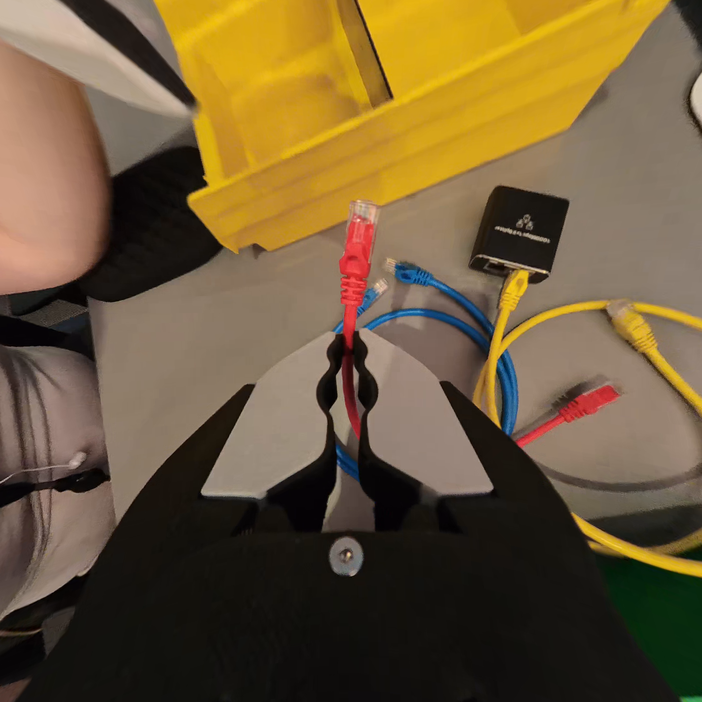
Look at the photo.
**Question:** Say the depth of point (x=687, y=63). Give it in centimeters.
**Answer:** Roughly 21.8cm

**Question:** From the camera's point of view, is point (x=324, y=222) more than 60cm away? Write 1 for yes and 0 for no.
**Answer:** 0

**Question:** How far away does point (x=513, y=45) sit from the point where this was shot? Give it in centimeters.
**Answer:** Roughly 14.4cm

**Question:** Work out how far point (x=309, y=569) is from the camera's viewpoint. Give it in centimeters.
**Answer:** Roughly 4.9cm

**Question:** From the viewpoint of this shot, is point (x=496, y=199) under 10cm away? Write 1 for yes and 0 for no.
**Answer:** 0

